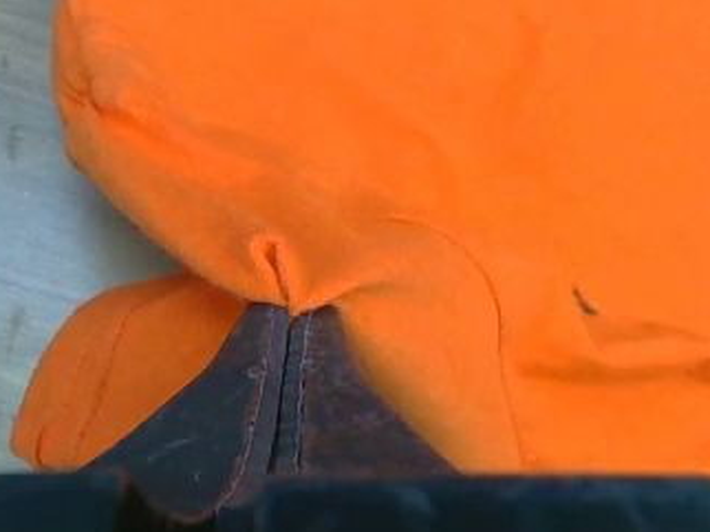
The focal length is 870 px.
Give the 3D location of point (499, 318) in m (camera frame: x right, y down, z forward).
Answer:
(0.048, 0.017, 0.292)

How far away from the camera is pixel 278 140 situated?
28.1cm

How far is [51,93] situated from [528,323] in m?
0.17

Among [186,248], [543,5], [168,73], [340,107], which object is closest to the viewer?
[186,248]

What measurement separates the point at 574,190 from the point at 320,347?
221 millimetres

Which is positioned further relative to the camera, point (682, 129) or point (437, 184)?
point (682, 129)

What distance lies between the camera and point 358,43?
0.30 metres

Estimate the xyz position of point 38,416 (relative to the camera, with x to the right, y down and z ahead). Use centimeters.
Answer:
(-9.2, 4.4, 25.1)

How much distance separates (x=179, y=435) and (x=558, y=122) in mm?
258

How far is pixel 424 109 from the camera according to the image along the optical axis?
11.88 inches

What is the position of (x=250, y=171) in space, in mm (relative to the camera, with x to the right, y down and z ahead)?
(-32, -29, 258)

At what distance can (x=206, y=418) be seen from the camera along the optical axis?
0.09 m

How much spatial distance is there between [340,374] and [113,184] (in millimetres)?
143

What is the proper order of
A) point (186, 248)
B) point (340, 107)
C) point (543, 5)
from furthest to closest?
point (543, 5) > point (340, 107) > point (186, 248)

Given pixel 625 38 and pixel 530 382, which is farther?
pixel 625 38

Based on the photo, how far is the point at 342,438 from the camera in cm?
8.7

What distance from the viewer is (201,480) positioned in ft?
0.24

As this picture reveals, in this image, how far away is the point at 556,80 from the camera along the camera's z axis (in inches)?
12.52

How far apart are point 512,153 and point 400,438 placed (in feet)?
0.78

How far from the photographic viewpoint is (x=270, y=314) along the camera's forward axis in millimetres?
133

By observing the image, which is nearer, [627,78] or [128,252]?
[128,252]

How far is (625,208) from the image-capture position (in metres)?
0.32
